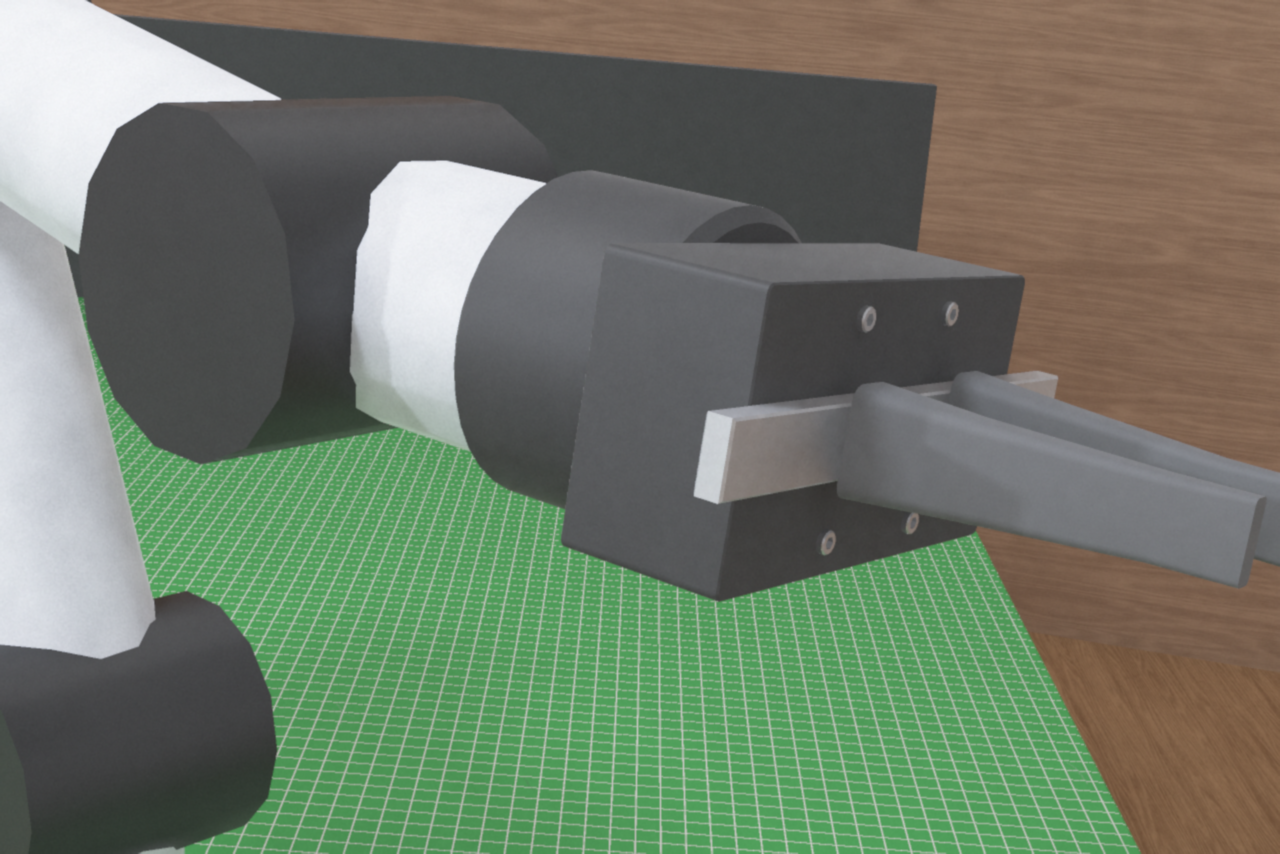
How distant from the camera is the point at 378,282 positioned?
42.2cm

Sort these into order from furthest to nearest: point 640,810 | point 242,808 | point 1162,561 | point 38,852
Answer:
point 640,810, point 242,808, point 38,852, point 1162,561

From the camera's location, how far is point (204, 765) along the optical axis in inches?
23.77

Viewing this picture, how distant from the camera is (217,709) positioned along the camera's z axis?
60.8 centimetres

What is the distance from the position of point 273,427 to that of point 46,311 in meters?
0.21

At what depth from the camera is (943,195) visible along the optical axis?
302.2cm

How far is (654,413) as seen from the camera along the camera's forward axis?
0.35 meters

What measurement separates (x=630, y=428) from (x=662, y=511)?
0.02 meters

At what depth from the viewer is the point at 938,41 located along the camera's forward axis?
9.741ft

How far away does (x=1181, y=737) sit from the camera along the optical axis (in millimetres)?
2783

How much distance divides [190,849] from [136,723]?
25.5 cm

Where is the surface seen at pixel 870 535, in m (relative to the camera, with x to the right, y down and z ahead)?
(0.046, 0.022, 0.392)

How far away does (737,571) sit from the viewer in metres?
0.35

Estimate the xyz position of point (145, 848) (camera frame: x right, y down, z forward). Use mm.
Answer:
(-153, 130, 604)

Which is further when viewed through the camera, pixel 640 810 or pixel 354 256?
pixel 640 810

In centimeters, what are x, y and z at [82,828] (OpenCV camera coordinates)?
(-16.4, 11.8, 57.5)

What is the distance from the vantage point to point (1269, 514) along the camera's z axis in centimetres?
35.2

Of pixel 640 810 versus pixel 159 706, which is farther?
pixel 640 810

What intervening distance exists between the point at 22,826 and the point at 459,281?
0.25 metres

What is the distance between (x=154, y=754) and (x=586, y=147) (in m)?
1.25

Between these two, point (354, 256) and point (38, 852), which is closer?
point (354, 256)

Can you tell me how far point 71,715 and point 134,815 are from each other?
38mm

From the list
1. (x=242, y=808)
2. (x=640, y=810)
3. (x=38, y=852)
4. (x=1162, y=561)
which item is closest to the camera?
(x=1162, y=561)
